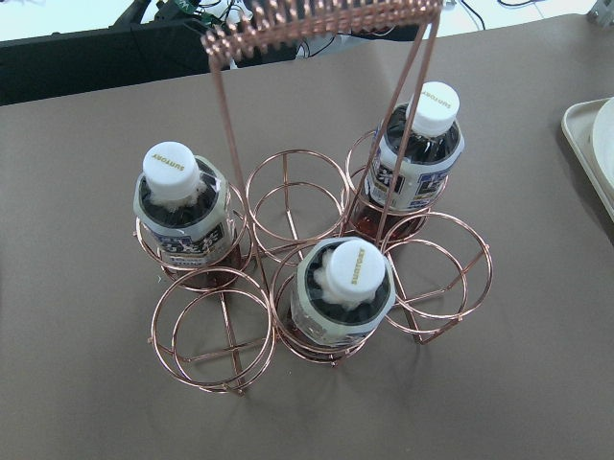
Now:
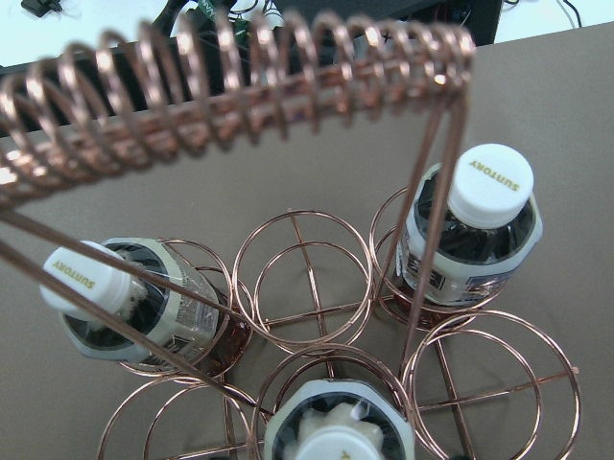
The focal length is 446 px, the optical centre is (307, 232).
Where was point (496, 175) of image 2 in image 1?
[437, 99]
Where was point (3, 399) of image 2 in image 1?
[22, 329]
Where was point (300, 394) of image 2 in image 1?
[319, 244]
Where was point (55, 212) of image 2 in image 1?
[54, 171]
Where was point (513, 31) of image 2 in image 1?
hidden
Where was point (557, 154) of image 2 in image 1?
[470, 122]
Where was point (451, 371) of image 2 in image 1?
[400, 278]
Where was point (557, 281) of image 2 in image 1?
[474, 213]
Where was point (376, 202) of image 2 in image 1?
[337, 159]
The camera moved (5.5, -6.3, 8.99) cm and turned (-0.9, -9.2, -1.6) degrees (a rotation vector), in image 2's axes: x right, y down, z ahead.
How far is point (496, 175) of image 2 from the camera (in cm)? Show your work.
Same point in image 1: (437, 99)
Lens distortion: small
Corrected for the turn = (437, 99) rotated by (0.9, 9.2, 1.6) degrees = (524, 87)
Parallax in y = 87 − 175 = -88 px
Pixels from centre = 87 − 232 = -145 px
Depth = (focal length × move down − pixels from centre × move ahead) / parallax = (446 × (-6.3) − (-145) × 8.99) / (-88) = (-2809.8 − (-1303.55)) / (-88) = -1506.25 / (-88) = 17.1 cm
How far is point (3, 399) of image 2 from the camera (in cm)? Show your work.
Same point in image 1: (22, 329)
Lens distortion: small
Corrected for the turn = (22, 329) rotated by (0.9, 9.2, 1.6) degrees = (113, 308)
Parallax in x = 113 − 3 = 110 px
Pixels from centre = 113 − 307 = -194 px
Depth = (focal length × move right − pixels from centre × move ahead) / parallax = (446 × 5.5 − (-194) × 8.99) / 110 = (2453 − (-1744.06)) / 110 = 4197.06 / 110 = 38.2 cm
